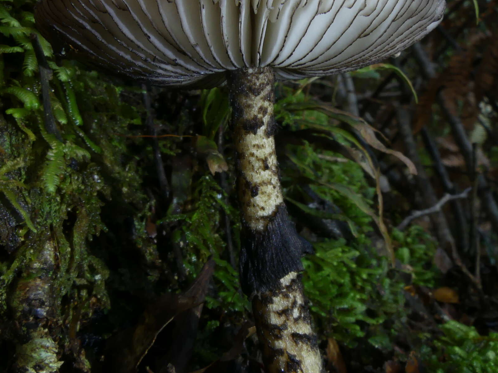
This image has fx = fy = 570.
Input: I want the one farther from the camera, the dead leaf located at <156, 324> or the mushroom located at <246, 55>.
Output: Of the dead leaf located at <156, 324> and the mushroom located at <246, 55>, the camera is farther from the dead leaf.
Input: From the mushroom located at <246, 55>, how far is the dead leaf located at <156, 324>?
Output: The dead leaf located at <156, 324> lies at a distance from the mushroom located at <246, 55> of about 2.9 inches.
